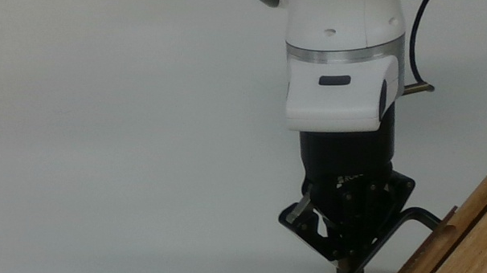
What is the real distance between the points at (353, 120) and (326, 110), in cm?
1.9
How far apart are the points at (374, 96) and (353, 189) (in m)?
0.126
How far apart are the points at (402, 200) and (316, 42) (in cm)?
18.2
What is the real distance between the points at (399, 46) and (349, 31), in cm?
4.4
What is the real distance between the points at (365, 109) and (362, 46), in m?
0.054
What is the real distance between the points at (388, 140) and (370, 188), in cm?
5.0
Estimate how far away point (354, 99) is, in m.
0.476
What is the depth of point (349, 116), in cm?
47.6
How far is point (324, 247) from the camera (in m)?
0.595
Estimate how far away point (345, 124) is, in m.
0.480
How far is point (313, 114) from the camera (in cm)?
48.3
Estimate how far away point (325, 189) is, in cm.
57.3
